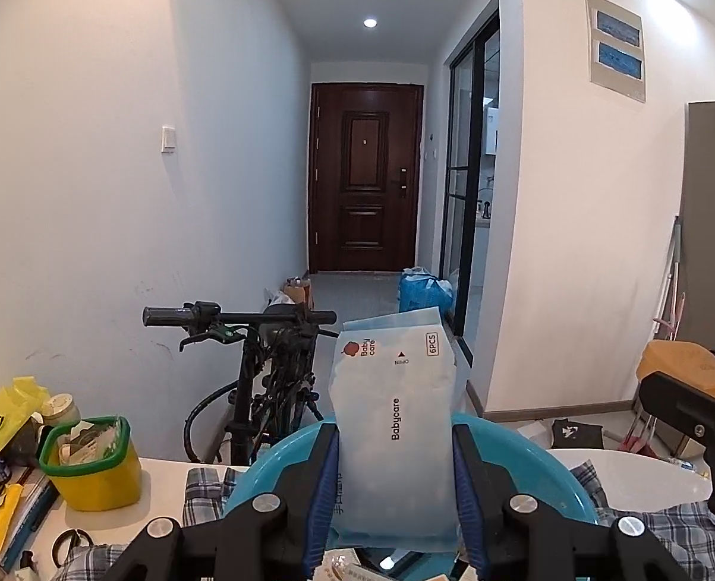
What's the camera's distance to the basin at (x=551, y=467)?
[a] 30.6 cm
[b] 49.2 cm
a

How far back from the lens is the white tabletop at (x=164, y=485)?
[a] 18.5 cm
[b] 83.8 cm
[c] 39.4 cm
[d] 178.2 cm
c

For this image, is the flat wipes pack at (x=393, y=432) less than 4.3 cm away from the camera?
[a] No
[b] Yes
a

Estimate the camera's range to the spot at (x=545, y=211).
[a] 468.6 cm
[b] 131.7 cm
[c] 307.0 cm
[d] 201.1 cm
b

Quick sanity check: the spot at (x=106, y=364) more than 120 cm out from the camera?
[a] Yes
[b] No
b

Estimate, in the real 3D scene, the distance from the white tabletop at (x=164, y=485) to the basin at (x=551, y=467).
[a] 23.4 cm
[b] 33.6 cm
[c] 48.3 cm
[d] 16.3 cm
c

